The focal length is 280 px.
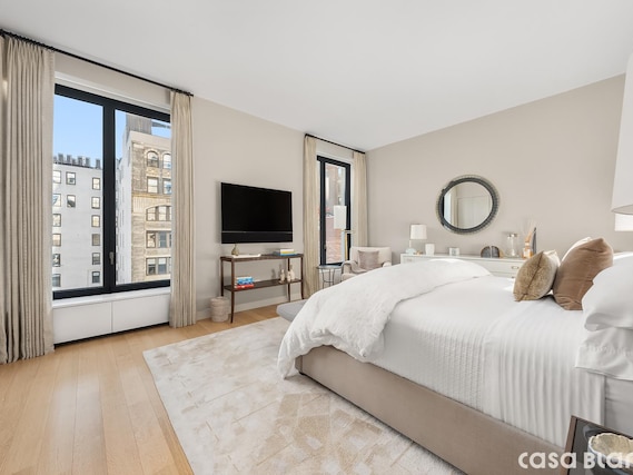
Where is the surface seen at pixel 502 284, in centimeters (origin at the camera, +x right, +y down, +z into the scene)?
(145, 36, 215)

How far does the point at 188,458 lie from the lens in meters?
1.39

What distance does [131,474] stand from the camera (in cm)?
131

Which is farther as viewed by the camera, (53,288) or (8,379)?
(53,288)

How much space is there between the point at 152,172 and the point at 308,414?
3.28 metres

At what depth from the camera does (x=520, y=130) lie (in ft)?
12.2

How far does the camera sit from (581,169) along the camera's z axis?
3.26m

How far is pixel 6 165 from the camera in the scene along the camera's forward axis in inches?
95.2

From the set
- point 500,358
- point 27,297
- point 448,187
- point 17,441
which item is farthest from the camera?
point 448,187

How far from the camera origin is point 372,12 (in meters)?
2.18

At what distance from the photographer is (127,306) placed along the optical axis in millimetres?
3079

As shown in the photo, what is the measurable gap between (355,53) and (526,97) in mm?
2434

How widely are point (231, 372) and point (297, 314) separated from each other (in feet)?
2.27

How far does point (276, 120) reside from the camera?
4280mm

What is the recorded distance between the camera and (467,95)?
11.3 feet

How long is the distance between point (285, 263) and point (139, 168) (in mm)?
2363

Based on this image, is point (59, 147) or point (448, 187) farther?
point (448, 187)

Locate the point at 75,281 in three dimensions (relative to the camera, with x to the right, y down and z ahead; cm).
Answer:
(-259, 48, 304)

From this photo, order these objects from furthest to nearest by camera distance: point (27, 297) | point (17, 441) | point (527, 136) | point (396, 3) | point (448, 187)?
point (448, 187)
point (527, 136)
point (27, 297)
point (396, 3)
point (17, 441)

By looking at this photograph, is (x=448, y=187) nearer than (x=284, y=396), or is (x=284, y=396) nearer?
(x=284, y=396)

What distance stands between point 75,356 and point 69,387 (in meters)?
0.64

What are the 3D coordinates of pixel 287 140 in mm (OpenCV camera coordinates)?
(-461, -1567, 4528)

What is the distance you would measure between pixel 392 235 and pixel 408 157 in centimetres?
144
